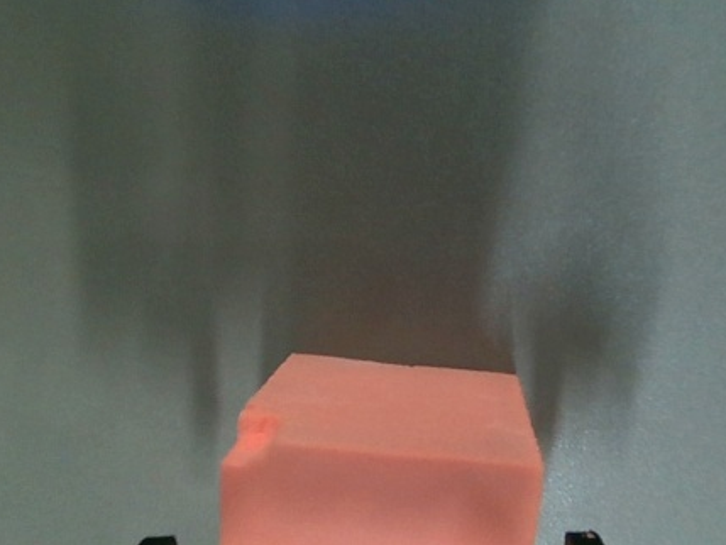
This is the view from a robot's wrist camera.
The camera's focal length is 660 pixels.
3D distance between the surface at (70,374) and the orange cube located at (376,530): 4.4 inches
3D distance between the surface at (645,319) and the surface at (593,413): 1.1 inches
3D distance between the surface at (549,356) and the surface at (544,171): 1.9 inches
3D distance between the surface at (400,56) and the surface at (107,187): 3.4 inches
farther of the orange cube located at (376,530) and the surface at (107,187): The surface at (107,187)
sensor-to-surface at (593,413) distance: 6.7 inches
the surface at (70,374) depth value: 7.5 inches
